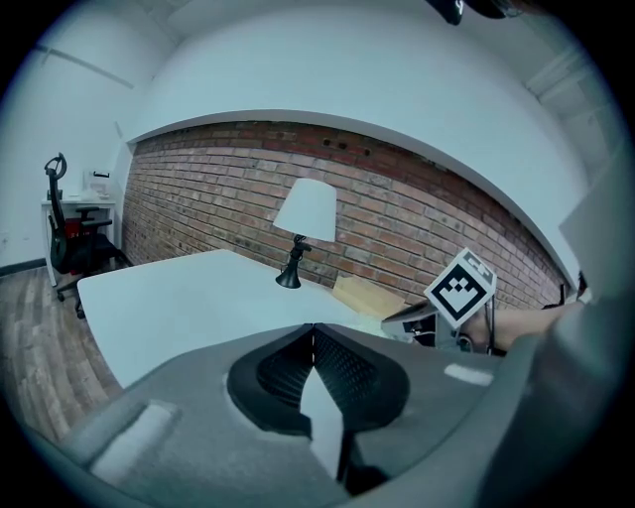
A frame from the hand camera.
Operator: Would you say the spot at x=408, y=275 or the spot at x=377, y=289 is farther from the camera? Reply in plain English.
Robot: It would be the spot at x=408, y=275.
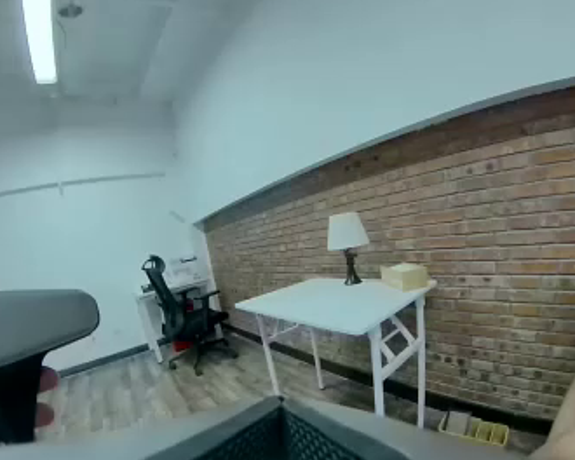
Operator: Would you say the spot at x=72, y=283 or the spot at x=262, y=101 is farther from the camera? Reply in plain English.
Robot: It would be the spot at x=72, y=283.
